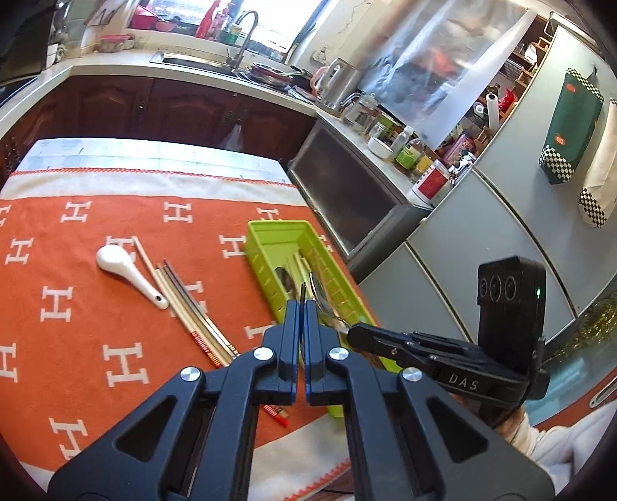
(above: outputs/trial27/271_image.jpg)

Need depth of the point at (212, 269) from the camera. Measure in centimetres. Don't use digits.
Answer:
Thirty centimetres.
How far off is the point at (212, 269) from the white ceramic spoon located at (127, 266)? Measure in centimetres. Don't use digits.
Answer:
Twelve centimetres.
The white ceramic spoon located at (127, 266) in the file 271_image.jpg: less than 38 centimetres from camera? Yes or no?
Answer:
Yes.
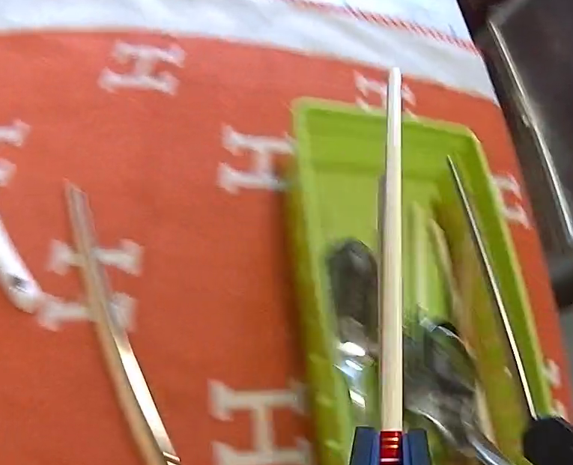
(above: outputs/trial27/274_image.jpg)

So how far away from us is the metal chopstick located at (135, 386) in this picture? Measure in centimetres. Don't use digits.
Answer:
Nineteen centimetres.
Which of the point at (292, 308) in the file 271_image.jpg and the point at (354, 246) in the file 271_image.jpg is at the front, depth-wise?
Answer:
The point at (292, 308) in the file 271_image.jpg.
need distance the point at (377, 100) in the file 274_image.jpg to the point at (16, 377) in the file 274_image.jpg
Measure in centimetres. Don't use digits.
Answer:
Twenty-nine centimetres.
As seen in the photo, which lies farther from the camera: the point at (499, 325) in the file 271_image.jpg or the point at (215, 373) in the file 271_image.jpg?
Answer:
The point at (499, 325) in the file 271_image.jpg.
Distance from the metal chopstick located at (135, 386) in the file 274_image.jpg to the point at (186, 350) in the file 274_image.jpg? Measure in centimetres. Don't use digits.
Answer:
Three centimetres.
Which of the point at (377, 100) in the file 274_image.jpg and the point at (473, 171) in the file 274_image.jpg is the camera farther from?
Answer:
The point at (377, 100) in the file 274_image.jpg.
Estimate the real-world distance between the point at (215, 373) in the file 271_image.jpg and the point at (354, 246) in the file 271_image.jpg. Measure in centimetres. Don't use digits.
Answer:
Eighty-four centimetres.
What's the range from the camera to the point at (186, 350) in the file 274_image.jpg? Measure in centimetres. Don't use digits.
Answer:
Twenty-one centimetres.
